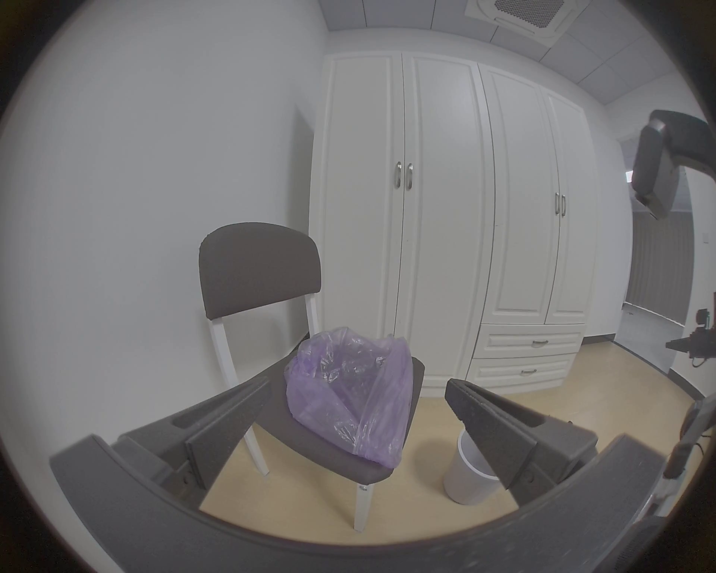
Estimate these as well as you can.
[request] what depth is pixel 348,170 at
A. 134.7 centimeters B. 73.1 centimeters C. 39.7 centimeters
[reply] B
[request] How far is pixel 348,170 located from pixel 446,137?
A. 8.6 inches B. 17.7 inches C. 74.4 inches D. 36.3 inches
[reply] B
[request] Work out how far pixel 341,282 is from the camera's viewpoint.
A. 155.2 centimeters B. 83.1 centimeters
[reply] B
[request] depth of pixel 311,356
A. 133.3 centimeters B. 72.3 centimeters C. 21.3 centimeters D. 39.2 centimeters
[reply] D
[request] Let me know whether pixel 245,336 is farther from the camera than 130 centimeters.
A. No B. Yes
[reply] A
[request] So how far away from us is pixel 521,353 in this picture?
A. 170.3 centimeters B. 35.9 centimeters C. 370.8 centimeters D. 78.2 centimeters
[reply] D
